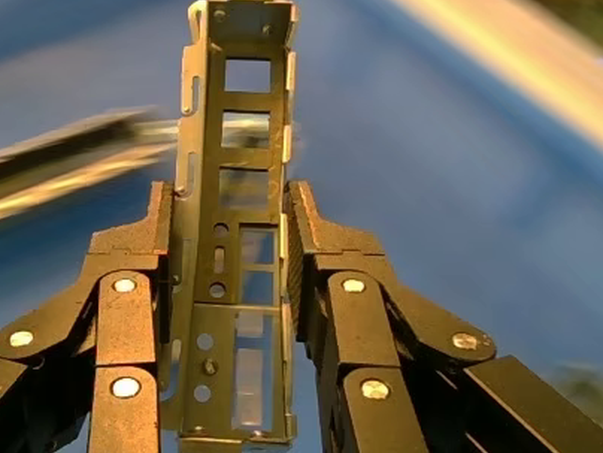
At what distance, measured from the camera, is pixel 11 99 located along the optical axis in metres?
0.348

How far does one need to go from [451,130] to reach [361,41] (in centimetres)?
7.7

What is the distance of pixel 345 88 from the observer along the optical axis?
0.401 metres

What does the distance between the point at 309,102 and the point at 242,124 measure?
237 mm

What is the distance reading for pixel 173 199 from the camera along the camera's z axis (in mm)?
146

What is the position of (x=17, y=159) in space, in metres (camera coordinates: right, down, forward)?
(-0.142, -0.033, 0.307)

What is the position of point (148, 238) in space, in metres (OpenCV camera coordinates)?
(-0.030, 0.002, 0.125)

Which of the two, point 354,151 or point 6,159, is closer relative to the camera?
point 6,159

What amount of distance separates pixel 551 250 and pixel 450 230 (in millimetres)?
50

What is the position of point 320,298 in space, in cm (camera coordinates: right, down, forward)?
(0.3, 1.3, 11.9)

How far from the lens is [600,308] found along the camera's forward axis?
0.348 metres

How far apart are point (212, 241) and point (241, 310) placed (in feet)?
0.057

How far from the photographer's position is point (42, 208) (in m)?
0.310

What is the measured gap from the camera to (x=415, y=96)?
0.385 meters

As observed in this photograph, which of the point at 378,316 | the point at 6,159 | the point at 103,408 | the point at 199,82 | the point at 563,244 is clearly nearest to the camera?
the point at 103,408

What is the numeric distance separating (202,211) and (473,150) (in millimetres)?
254

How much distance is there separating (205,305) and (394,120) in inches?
10.85

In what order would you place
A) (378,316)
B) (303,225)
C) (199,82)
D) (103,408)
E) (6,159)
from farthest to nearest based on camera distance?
(6,159) → (199,82) → (303,225) → (378,316) → (103,408)

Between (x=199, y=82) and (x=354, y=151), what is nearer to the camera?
(x=199, y=82)

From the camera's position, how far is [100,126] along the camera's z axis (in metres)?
0.328

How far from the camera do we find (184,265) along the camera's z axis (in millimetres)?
142

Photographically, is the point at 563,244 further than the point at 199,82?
Yes

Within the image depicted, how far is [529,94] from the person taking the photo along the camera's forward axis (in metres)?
0.340
